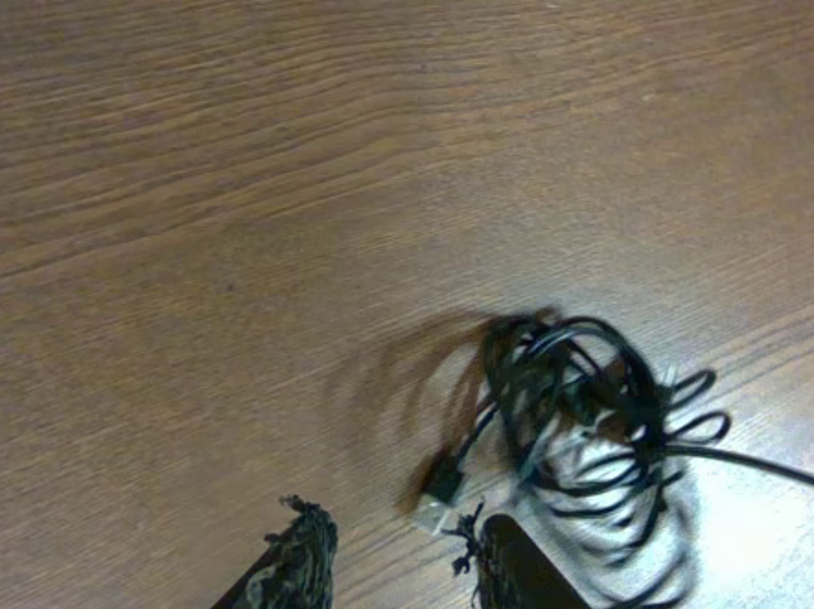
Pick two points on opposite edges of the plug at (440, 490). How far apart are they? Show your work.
True size ≈ 3.3 cm
Edge pixels: (425, 531), (453, 459)
Size in pixels = √((453 − 425)² + (531 − 459)²) = 77 px
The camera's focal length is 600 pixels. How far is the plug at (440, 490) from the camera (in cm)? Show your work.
Depth = focal length × true size ÷ size in pixels = 600 × 3.3 ÷ 77 = 25.7 cm
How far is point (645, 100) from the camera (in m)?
0.30
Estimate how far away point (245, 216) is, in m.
0.22
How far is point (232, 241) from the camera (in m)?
0.22
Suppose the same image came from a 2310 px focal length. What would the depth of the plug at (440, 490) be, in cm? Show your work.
Depth = focal length × true size ÷ size in pixels = 2310 × 3.3 ÷ 77 = 99.0 cm
